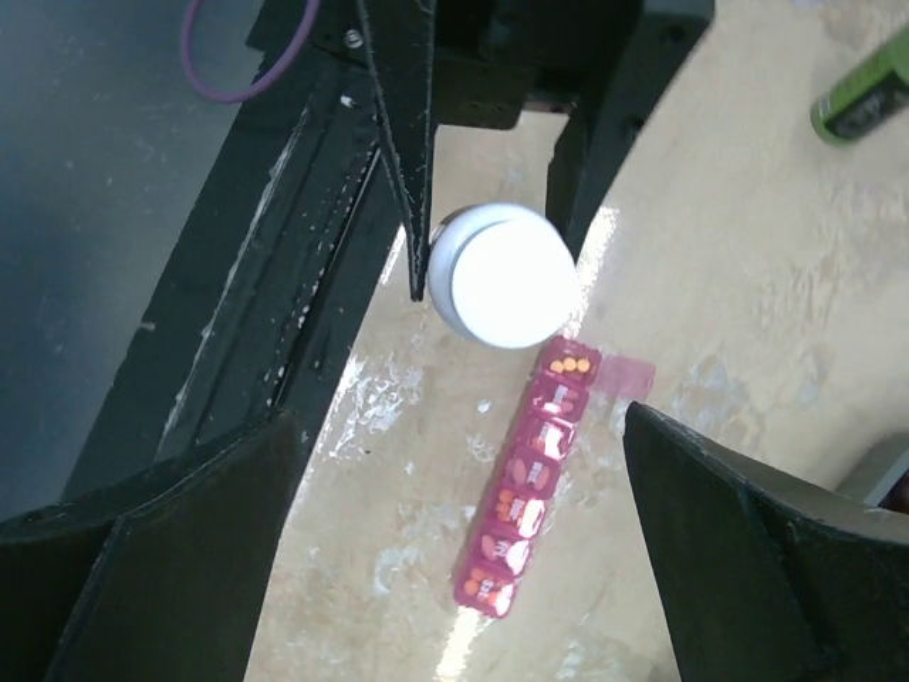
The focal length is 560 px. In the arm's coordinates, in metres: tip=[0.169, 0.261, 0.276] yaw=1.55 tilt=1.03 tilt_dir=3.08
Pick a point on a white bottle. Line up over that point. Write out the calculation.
White bottle: pixel (503, 276)
Spot straight below the gripper: (441, 429)
Gap right in the picture ≈ 0.014 m
Gap up in the picture ≈ 0.042 m
Picture right, in the arm's axes = (cos(yaw), sin(yaw)) = (cos(1.55), sin(1.55)) = (0.021, 1.000)
Picture up, in the arm's axes = (-sin(yaw), cos(yaw)) = (-1.000, 0.021)
Move = gap right × picture right + gap up × picture up = 0.014 × (0.021, 1.000) + 0.042 × (-1.000, 0.021) = (-0.042, 0.015) m
New position = tip + move = (0.169, 0.261) + (-0.042, 0.015) = (0.127, 0.276) m
Distance to move = √((-0.042)² + 0.015²) = 0.045 m
Already lined up (within 0.02 m)? 0.045 ≥ 0.02, so no
